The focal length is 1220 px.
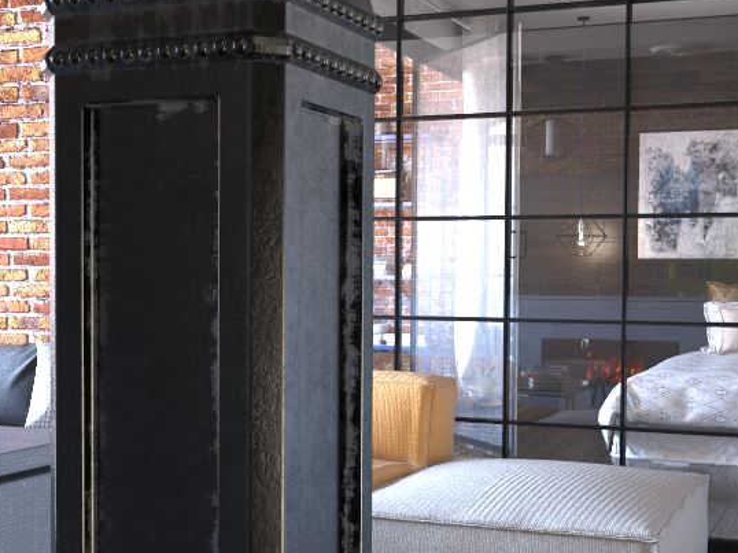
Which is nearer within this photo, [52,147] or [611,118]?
[52,147]

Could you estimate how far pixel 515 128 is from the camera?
4.44 meters

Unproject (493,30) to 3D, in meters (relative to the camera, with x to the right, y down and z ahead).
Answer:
(0.45, -0.89, 4.47)

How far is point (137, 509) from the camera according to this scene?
2.22 ft

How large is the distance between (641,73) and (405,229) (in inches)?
40.3

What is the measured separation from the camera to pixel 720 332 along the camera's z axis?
164 inches

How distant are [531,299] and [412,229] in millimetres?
531

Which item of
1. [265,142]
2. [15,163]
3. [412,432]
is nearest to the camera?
[265,142]

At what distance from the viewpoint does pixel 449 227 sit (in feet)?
14.9

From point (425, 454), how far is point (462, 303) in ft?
2.40

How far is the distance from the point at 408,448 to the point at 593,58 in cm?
153

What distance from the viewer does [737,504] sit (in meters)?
4.14

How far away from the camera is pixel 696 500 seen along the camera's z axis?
3593mm

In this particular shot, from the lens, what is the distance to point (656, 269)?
424 cm

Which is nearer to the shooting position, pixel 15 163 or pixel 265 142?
pixel 265 142

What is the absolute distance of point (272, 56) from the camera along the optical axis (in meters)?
0.64

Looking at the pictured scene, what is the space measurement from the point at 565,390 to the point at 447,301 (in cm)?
55

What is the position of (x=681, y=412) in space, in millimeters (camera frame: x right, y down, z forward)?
(1082, 471, 4209)

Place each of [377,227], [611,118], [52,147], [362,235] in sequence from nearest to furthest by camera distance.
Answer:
[52,147] < [362,235] < [611,118] < [377,227]

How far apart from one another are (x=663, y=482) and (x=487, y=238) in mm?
1241

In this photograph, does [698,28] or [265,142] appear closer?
[265,142]

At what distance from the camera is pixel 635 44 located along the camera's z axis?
4275mm

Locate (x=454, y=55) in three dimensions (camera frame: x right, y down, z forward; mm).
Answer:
(317, -814, 4525)
